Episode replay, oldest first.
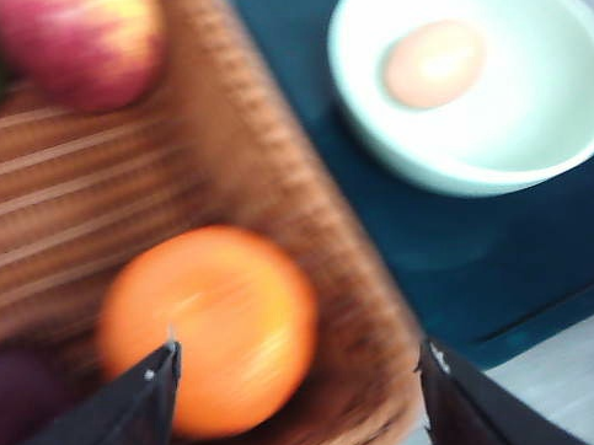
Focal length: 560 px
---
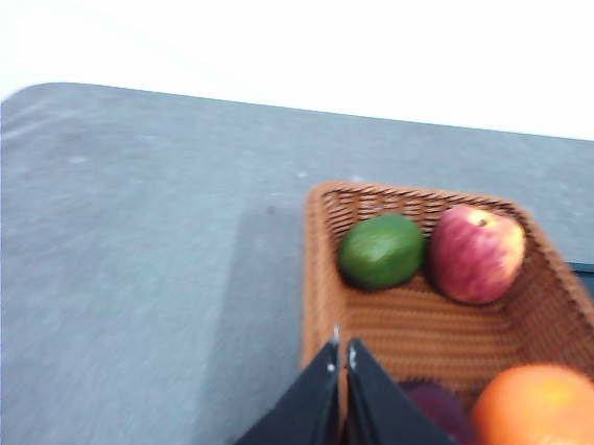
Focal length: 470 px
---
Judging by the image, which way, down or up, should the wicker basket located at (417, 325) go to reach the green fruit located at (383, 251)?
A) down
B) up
B
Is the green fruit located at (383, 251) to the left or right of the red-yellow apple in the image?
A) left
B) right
A
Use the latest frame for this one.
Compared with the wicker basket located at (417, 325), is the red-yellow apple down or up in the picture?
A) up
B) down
A
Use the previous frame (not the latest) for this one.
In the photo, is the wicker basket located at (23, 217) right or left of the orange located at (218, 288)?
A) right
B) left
B
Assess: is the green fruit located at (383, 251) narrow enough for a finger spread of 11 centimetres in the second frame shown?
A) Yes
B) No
A
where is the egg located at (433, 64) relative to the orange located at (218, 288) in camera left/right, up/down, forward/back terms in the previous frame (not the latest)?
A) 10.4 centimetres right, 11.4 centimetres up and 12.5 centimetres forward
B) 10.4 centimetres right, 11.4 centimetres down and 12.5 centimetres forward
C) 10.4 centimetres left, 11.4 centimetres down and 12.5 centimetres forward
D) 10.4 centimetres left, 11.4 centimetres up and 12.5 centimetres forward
A
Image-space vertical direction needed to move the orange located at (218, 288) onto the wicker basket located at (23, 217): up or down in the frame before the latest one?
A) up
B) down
A
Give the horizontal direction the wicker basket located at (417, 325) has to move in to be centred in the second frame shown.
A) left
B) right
A
